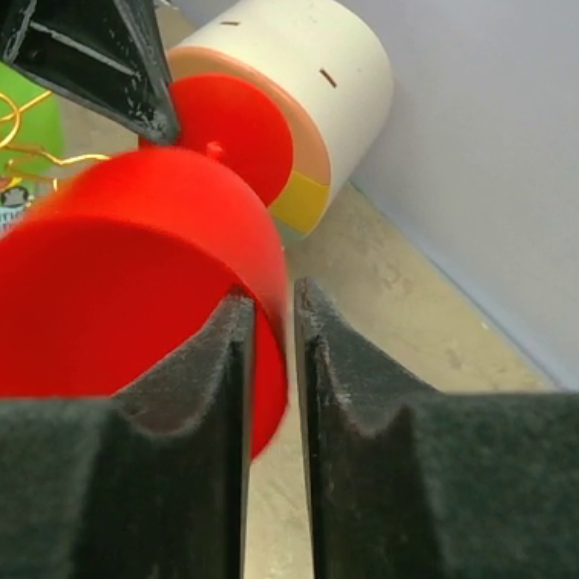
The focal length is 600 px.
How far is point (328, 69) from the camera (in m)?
0.585
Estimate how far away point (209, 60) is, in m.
0.561
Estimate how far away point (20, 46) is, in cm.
26.3
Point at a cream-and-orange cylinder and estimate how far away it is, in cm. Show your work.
Location: (287, 37)
Edge pixels: (238, 3), (352, 170)
Span in pixels = sqrt((352 - 238)^2 + (170 - 3)^2) = 202 px
Physical span: about 21.1 cm
Depth = focal length * physical span / span in pixels = 600 * 21.1 / 202 = 62.7 cm
